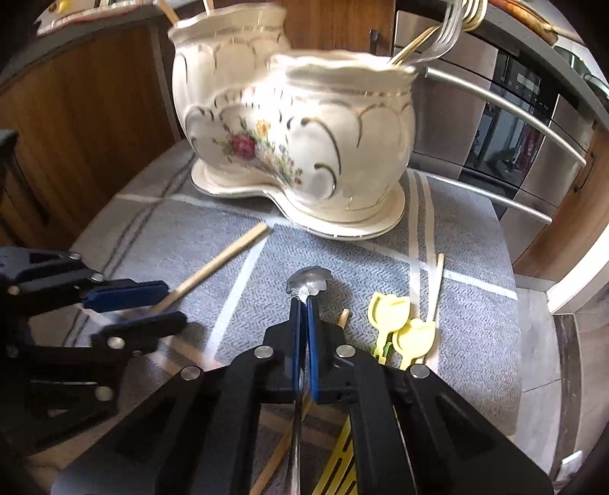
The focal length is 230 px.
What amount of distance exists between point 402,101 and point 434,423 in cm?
13.1

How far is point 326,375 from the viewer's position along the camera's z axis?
2.83 inches

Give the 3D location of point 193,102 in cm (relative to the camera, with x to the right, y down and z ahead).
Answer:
(-6.6, -9.0, 11.1)

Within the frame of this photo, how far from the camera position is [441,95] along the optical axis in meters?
0.300

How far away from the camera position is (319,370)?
7.3 cm

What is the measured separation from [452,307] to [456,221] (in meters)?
0.089

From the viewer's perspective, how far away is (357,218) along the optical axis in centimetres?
14.3

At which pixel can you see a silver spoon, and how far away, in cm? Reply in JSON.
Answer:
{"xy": [310, 284], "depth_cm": 13.6}

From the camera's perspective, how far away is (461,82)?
240 millimetres

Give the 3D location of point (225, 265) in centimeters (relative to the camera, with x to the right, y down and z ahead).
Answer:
(-5.2, 1.1, 15.5)

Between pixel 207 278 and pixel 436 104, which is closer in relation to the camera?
pixel 207 278

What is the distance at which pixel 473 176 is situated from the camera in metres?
0.406

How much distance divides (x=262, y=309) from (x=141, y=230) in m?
0.139

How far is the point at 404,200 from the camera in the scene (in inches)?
6.35

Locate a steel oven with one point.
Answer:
[514,126]

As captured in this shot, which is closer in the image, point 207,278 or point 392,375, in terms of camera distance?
point 392,375

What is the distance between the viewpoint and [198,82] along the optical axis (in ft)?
0.332

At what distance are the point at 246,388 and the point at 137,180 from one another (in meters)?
0.282

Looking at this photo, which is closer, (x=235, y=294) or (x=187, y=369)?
(x=187, y=369)
